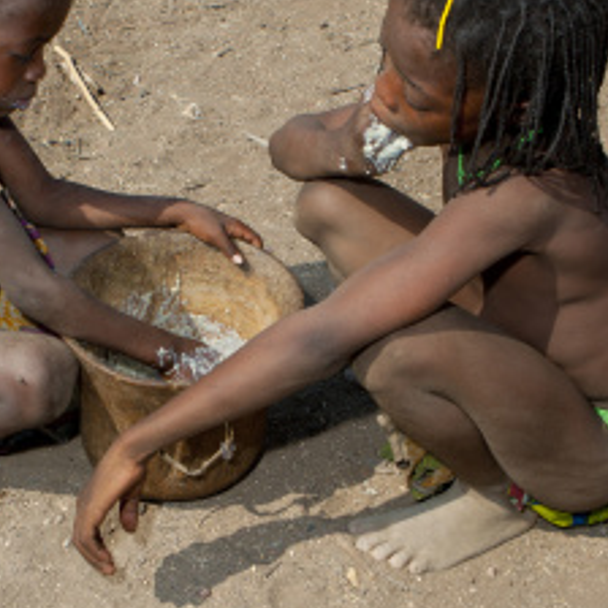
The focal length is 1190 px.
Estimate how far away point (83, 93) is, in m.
3.77
